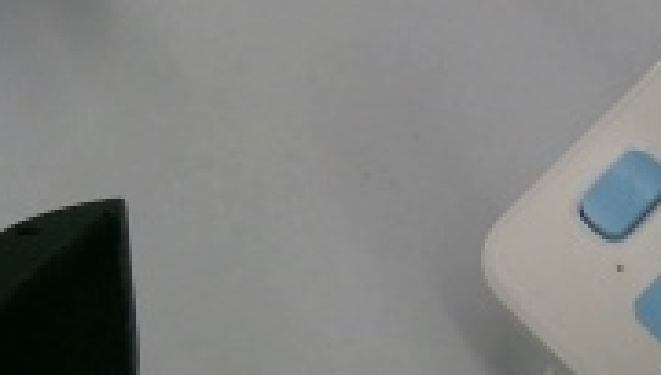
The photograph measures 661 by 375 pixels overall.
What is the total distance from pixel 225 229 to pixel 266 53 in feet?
0.179

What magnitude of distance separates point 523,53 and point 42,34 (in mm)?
159

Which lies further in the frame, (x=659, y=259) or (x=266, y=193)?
(x=266, y=193)

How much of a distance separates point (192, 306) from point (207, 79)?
69 millimetres

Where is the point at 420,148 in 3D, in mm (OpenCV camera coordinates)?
(24, -10, 206)

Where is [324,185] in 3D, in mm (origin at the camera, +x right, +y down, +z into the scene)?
(-1, -1, 212)

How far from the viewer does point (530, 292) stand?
0.498 feet

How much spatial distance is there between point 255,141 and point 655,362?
0.412 ft

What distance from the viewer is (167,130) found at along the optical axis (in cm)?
23.8

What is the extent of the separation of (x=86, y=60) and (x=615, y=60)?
16.2 centimetres

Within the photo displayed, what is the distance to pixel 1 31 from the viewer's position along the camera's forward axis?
0.916 ft

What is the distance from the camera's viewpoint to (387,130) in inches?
8.34

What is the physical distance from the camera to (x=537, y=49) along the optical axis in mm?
205

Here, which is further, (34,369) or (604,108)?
(604,108)

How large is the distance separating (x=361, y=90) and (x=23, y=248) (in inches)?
5.75

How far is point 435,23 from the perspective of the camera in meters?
0.220

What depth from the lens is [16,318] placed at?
7.4 centimetres

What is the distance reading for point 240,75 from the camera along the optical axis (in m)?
0.236

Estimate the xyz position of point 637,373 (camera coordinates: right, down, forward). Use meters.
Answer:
(0.055, 0.033, 0.138)

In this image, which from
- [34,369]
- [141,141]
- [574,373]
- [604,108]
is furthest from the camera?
[141,141]

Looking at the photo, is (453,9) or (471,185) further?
(453,9)

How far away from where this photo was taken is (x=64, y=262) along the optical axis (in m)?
0.082

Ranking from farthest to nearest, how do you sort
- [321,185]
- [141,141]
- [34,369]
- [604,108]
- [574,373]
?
[141,141]
[321,185]
[604,108]
[574,373]
[34,369]
